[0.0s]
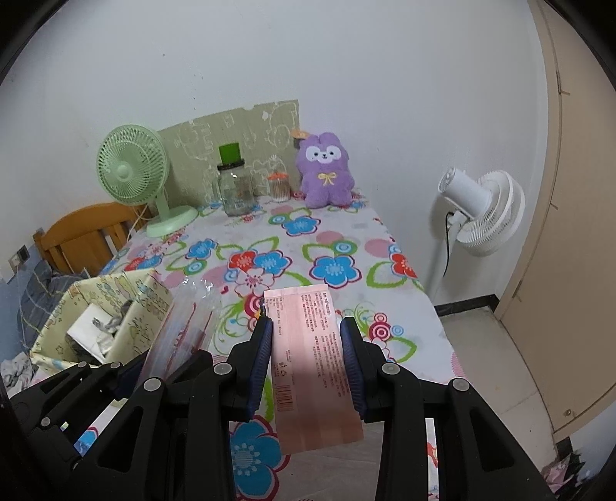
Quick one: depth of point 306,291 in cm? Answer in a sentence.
The distance between the camera and point 306,291 comes out to 14.1 cm.
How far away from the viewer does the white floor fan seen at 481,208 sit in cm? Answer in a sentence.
The distance from the camera to the white floor fan seen at 481,208 is 53.5 cm.
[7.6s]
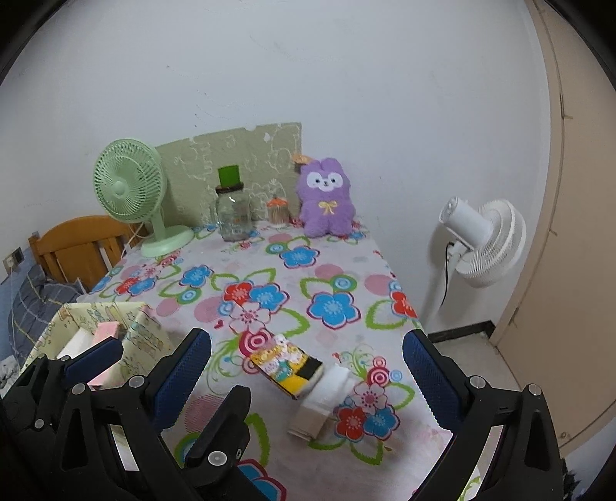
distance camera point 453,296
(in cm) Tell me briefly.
The camera sees point 453,296 at a depth of 93.5 cm.
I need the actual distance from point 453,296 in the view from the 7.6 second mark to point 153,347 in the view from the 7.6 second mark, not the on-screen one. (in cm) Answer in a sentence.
The direct distance between point 453,296 in the view from the 7.6 second mark and point 153,347 in the view from the 7.6 second mark works out to 111.4 cm.
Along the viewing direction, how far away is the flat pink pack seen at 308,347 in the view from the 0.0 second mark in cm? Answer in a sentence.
The flat pink pack seen at 308,347 in the view from the 0.0 second mark sits 11.5 cm from the camera.
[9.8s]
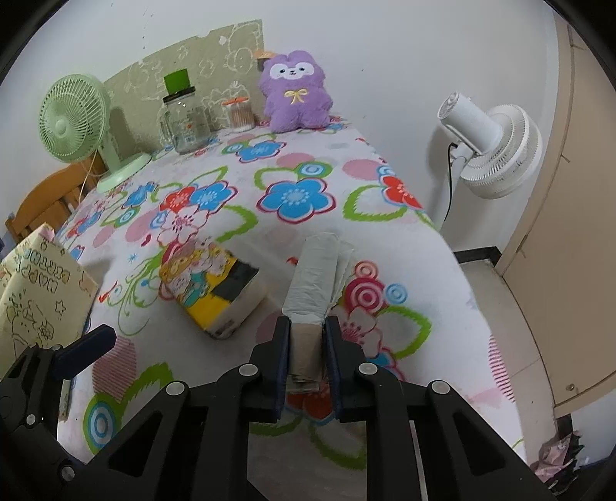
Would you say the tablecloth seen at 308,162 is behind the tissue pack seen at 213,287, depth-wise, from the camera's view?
Yes
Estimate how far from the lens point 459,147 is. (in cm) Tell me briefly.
Point 459,147 appears at a camera distance of 44.1 cm.
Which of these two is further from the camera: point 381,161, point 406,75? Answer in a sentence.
Of the two, point 381,161 and point 406,75, the farther is point 406,75.
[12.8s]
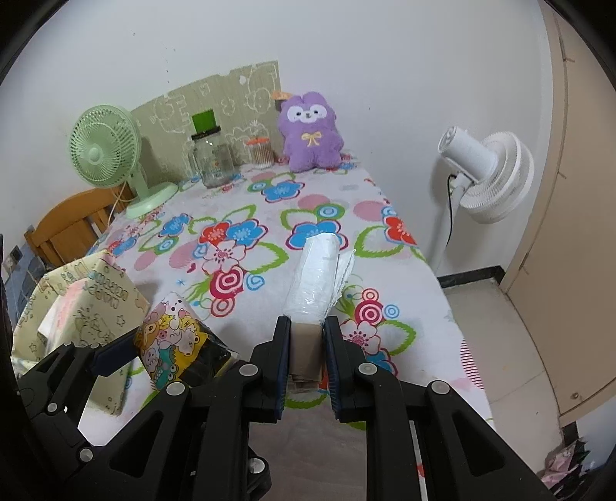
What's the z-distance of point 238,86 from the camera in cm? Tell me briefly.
Point 238,86 sits 47.5 cm from the camera.
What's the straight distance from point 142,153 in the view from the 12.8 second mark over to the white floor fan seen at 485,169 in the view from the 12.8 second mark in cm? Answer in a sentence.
Going straight from point 142,153 in the view from the 12.8 second mark to the white floor fan seen at 485,169 in the view from the 12.8 second mark covers 98.9 cm.
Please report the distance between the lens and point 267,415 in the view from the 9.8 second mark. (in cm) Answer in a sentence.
Point 267,415 in the view from the 9.8 second mark is at a depth of 6.6 cm.
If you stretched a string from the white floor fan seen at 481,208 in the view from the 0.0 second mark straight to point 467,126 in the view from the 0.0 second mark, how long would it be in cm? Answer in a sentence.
Between the white floor fan seen at 481,208 in the view from the 0.0 second mark and point 467,126 in the view from the 0.0 second mark, the distance is 31.2 cm.
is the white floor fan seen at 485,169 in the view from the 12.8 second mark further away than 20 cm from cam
Yes
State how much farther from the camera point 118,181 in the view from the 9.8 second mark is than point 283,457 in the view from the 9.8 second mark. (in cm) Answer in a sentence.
From the viewpoint, point 118,181 in the view from the 9.8 second mark is farther than point 283,457 in the view from the 9.8 second mark by approximately 30.7 cm.
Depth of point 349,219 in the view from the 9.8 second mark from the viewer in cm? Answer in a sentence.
The camera sees point 349,219 in the view from the 9.8 second mark at a depth of 21.1 cm.
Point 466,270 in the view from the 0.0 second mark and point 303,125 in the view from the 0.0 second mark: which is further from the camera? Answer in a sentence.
Given point 466,270 in the view from the 0.0 second mark and point 303,125 in the view from the 0.0 second mark, the farther one from the lens is point 466,270 in the view from the 0.0 second mark.
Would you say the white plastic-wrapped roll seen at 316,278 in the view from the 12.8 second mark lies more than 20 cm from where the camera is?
No
